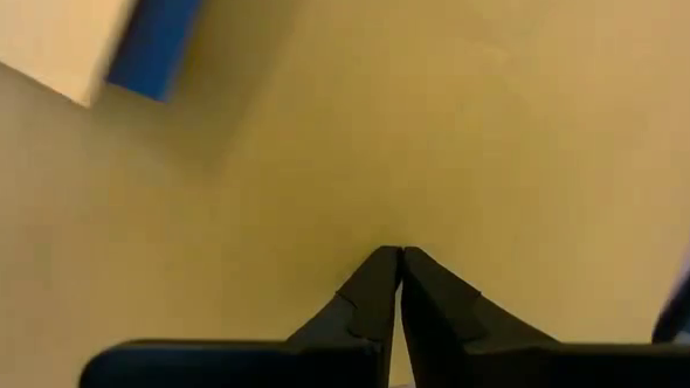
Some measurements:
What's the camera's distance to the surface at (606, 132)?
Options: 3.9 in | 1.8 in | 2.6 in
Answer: 3.9 in
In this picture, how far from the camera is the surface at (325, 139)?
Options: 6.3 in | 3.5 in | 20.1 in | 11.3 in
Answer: 3.5 in
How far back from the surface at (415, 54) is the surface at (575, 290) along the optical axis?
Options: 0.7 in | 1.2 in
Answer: 1.2 in
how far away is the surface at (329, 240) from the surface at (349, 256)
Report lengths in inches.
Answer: 0.3 in.
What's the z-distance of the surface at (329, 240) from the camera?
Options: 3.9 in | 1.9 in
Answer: 3.9 in
